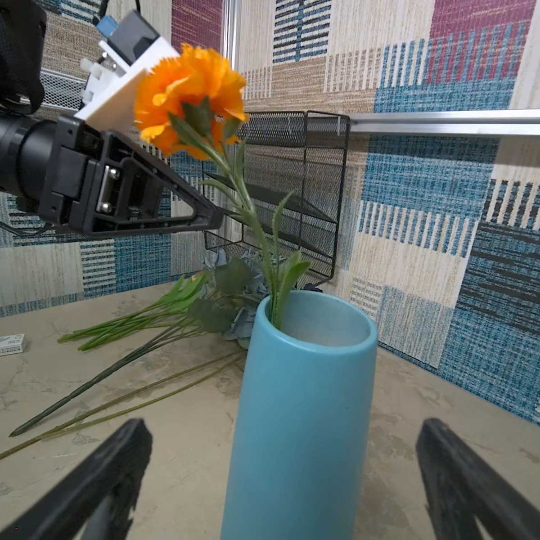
* **the blue vase at <299, 451> lateral offset from jaws:** 10 mm to the right
* **Vertical direction from the gripper's centerline to the blue vase at <299, 451> in wrist view:** Down
* **gripper advance to level with the blue vase at <299, 451>:** 40 mm
